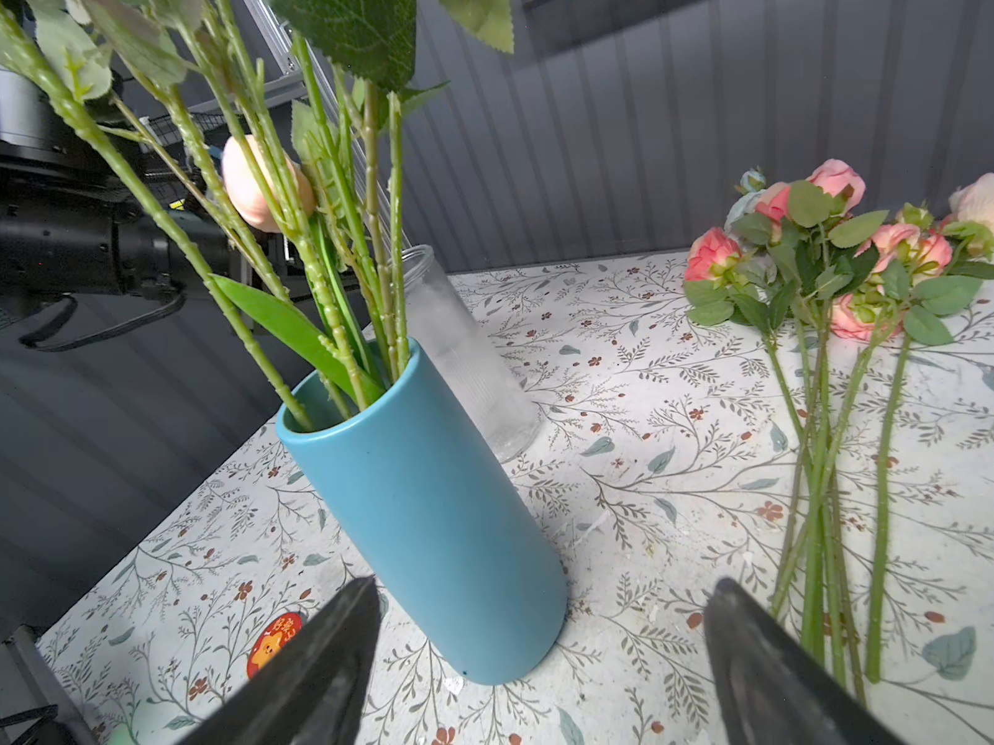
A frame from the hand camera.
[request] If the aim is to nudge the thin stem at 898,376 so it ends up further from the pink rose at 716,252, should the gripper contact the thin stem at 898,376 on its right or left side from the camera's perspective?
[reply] Left.
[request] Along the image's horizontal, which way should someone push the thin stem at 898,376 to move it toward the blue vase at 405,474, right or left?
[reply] Left.
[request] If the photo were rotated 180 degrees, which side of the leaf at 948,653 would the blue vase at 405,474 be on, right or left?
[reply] Right.
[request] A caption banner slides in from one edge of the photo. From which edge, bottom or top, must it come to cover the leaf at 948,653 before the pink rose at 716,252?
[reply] Bottom.
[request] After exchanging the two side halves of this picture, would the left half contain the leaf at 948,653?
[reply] Yes.
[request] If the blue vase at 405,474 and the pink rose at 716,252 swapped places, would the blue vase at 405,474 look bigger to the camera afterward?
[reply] No.
